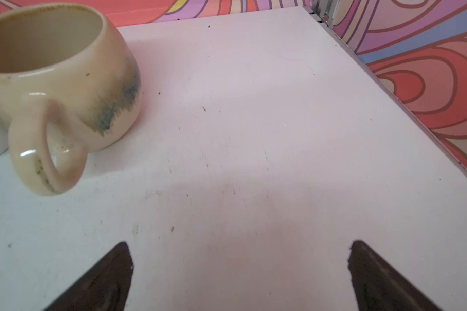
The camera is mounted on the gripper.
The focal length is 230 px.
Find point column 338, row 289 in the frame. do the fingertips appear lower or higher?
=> Higher
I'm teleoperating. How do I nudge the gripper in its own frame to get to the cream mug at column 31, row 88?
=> 11.4 centimetres to the left, 4.6 centimetres up, 6.4 centimetres forward
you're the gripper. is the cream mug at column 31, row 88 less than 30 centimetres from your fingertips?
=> Yes
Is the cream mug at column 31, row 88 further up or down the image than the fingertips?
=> Up
